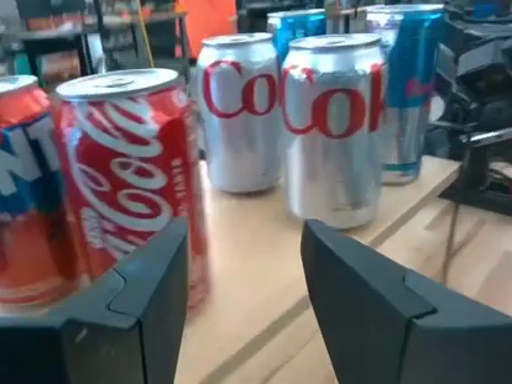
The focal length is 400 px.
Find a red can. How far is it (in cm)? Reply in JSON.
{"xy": [128, 119], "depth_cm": 16.1}
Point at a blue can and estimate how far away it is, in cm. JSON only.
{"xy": [408, 24], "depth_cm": 27.4}
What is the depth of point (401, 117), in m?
0.298
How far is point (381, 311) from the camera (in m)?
0.066
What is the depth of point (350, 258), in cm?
8.0
